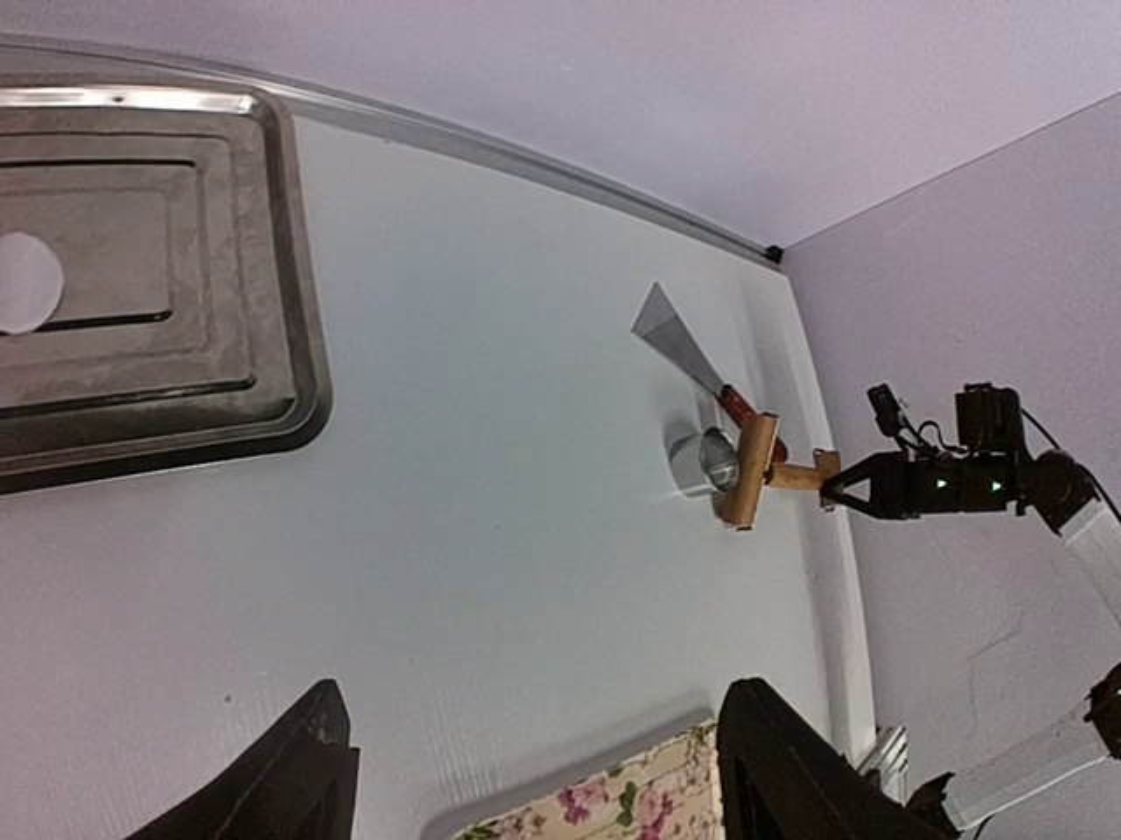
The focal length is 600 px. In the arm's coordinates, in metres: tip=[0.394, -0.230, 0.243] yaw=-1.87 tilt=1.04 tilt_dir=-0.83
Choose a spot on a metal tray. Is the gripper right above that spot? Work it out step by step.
Metal tray: pixel (177, 357)
Where the gripper would land: (240, 648)
Gap right in the picture ≈ -0.059 m
Gap up in the picture ≈ 0.147 m
Picture right, in the arm's axes = (cos(yaw), sin(yaw)) = (cos(-1.87), sin(-1.87)) = (-0.295, -0.956)
Picture up, in the arm's axes = (-sin(yaw), cos(yaw)) = (0.956, -0.295)
Move = gap right × picture right + gap up × picture up = -0.059 × (-0.295, -0.956) + 0.147 × (0.956, -0.295) = (0.158, 0.013) m
Goal = tip + move = (0.394, -0.230) + (0.158, 0.013) = (0.552, -0.217) m
Length of the move = √(0.158² + 0.013²) = 0.159 m
Lined up (within 0.02 m)? 0.159 ≥ 0.02, so no
